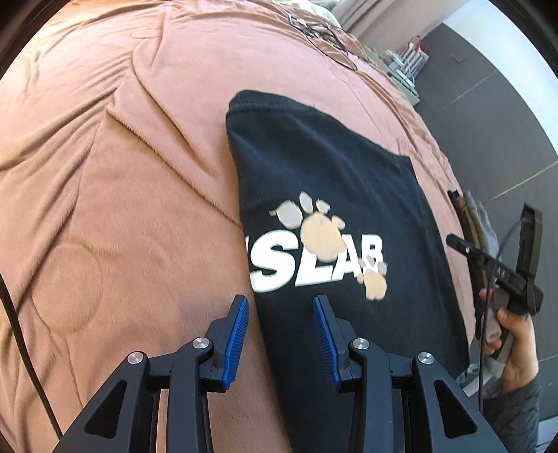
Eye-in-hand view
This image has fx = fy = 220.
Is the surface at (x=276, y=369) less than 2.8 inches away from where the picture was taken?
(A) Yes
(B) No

B

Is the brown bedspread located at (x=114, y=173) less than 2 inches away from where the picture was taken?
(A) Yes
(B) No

B

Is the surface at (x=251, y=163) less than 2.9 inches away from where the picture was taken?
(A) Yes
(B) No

B

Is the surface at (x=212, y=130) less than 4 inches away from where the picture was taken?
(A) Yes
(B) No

B

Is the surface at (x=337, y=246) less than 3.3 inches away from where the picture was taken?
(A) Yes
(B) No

B

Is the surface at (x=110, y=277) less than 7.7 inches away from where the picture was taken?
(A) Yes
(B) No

A

